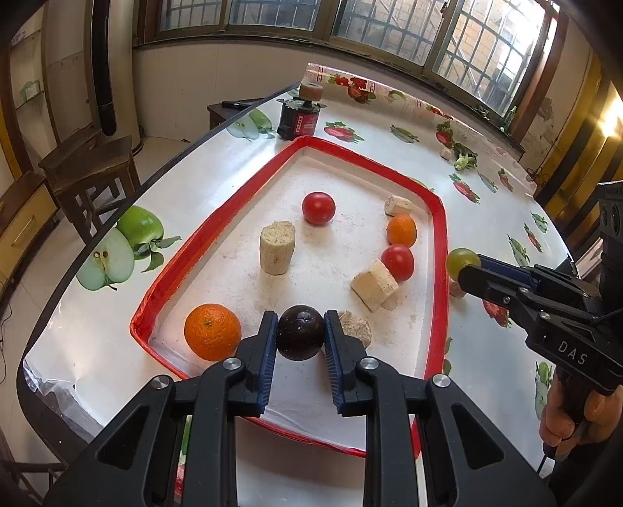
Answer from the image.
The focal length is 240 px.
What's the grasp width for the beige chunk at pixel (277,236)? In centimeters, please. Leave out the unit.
2.5
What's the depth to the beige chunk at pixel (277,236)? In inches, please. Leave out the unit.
6.8
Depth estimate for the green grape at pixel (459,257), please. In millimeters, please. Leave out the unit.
139
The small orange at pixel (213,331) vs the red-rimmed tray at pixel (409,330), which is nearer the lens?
small orange
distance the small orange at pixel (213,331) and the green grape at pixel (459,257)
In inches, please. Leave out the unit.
6.5
